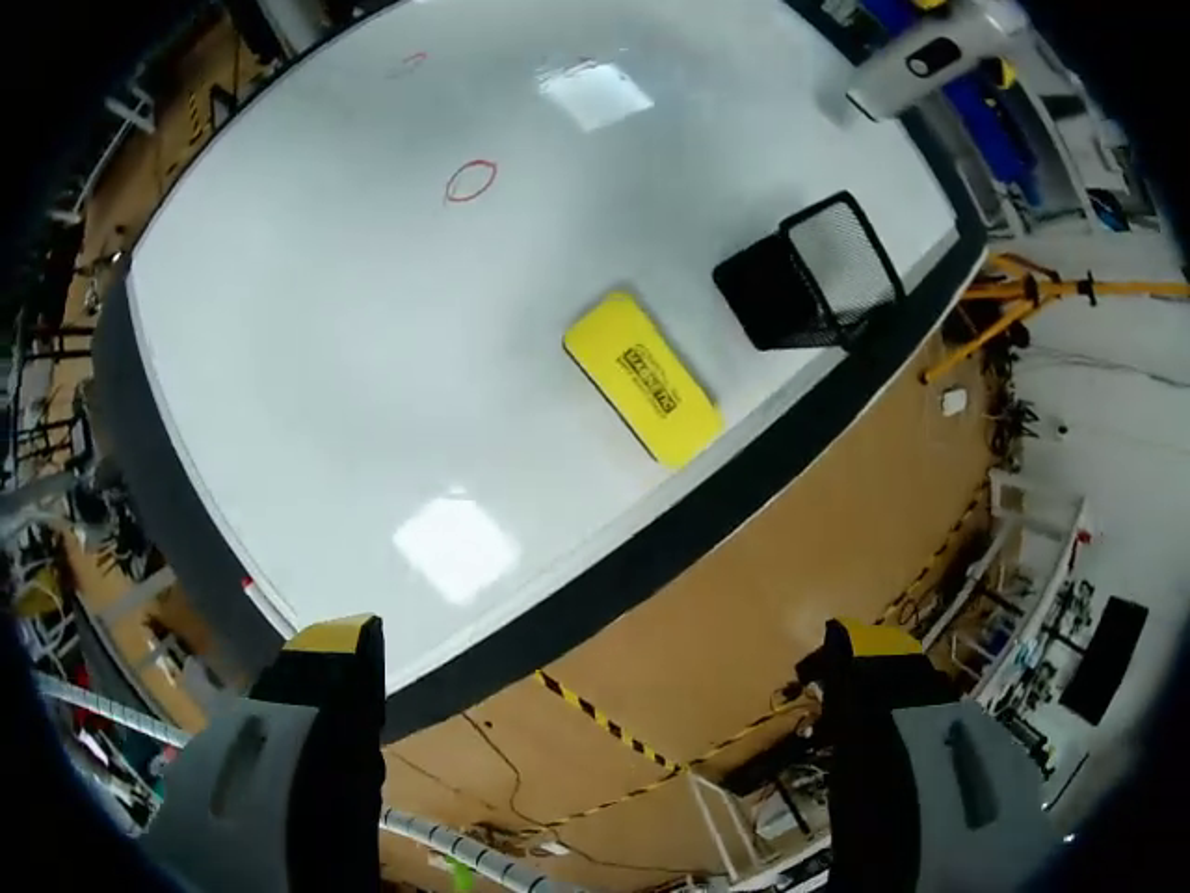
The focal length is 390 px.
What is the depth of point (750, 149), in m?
0.239
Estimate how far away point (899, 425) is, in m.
1.253
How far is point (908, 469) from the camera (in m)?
1.298
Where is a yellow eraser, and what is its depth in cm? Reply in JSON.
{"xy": [618, 345], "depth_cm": 22.8}
